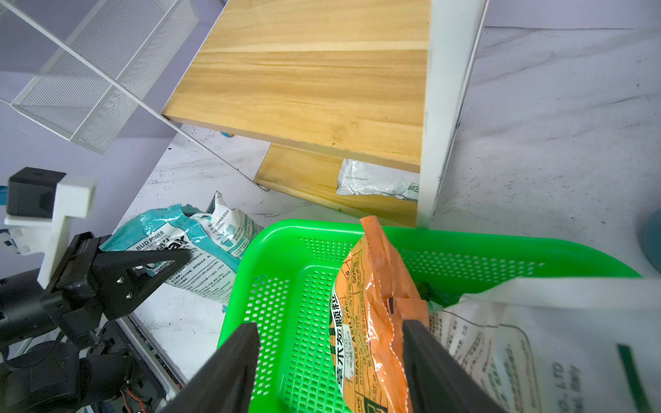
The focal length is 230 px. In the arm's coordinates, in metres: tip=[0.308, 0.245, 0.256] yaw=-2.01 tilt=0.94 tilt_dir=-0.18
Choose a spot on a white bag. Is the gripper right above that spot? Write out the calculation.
White bag: pixel (556, 343)
Where the gripper would land: (364, 327)
Error right in the picture ≈ 0.081 m
Error up in the picture ≈ -0.002 m
Picture right, in the arm's axes = (cos(yaw), sin(yaw)) = (cos(-2.01), sin(-2.01)) = (-0.425, -0.905)
Picture up, in the arm's axes = (-sin(yaw), cos(yaw)) = (0.905, -0.425)
Move = error right · picture right + error up · picture up = 0.081 · (-0.425, -0.905) + (-0.002) · (0.905, -0.425) = (-0.036, -0.072) m
Goal = tip + move = (0.308, 0.245) + (-0.036, -0.072) = (0.272, 0.173) m
Distance to move = √((-0.036)² + (-0.072)²) = 0.080 m
Lined up (within 0.02 m)? 0.080 ≥ 0.02, so no
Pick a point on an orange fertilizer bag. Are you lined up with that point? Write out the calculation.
Orange fertilizer bag: pixel (375, 297)
Where the gripper would land: (364, 327)
Error right in the picture ≈ 0.010 m
Error up in the picture ≈ 0.018 m
Picture right, in the arm's axes = (cos(yaw), sin(yaw)) = (cos(-2.01), sin(-2.01)) = (-0.425, -0.905)
Picture up, in the arm's axes = (-sin(yaw), cos(yaw)) = (0.905, -0.425)
Move = error right · picture right + error up · picture up = 0.010 · (-0.425, -0.905) + 0.018 · (0.905, -0.425) = (0.012, -0.017) m
Goal = tip + move = (0.308, 0.245) + (0.012, -0.017) = (0.320, 0.228) m
Distance to move = √(0.012² + (-0.017)²) = 0.021 m
Lined up (within 0.02 m)? 0.021 ≥ 0.02, so no
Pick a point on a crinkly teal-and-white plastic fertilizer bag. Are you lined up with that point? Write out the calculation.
Crinkly teal-and-white plastic fertilizer bag: pixel (217, 233)
Where the gripper would land: (364, 327)
Error right in the picture ≈ -0.171 m
Error up in the picture ≈ 0.088 m
Picture right, in the arm's axes = (cos(yaw), sin(yaw)) = (cos(-2.01), sin(-2.01)) = (-0.425, -0.905)
Picture up, in the arm's axes = (-sin(yaw), cos(yaw)) = (0.905, -0.425)
Move = error right · picture right + error up · picture up = -0.171 · (-0.425, -0.905) + 0.088 · (0.905, -0.425) = (0.152, 0.117) m
Goal = tip + move = (0.308, 0.245) + (0.152, 0.117) = (0.460, 0.362) m
Distance to move = √(0.152² + 0.117²) = 0.192 m
Lined up (within 0.02 m)? 0.192 ≥ 0.02, so no
